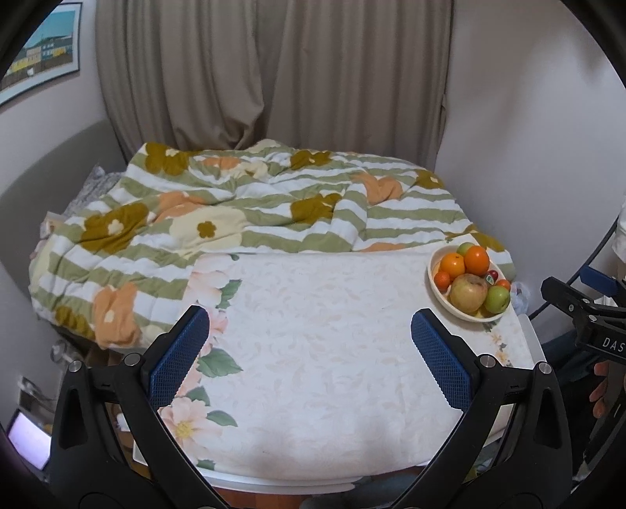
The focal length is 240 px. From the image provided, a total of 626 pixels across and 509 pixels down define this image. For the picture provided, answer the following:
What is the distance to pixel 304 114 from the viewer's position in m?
1.321

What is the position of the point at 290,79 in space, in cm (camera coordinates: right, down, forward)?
(-11.2, -88.8, 111.3)

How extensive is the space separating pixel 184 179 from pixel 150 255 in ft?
1.291

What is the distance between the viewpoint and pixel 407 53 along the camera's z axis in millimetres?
1009

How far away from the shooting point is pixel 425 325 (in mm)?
93

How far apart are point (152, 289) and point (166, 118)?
1.097 meters

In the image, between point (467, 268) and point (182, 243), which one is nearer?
point (467, 268)

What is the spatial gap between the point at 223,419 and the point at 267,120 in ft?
4.653

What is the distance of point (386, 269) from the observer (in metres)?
0.452

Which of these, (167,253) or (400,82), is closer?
(167,253)

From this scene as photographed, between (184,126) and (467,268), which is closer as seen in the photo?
(467,268)

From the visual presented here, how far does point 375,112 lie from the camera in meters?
1.286

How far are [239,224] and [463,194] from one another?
1137 mm

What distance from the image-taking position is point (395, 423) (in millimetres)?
237

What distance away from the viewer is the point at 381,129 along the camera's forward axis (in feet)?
4.462

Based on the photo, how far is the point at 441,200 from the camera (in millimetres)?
970

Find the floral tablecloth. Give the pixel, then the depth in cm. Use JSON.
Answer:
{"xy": [313, 352], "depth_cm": 32.4}

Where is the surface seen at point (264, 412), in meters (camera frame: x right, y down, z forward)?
(-0.061, 0.225, 0.252)
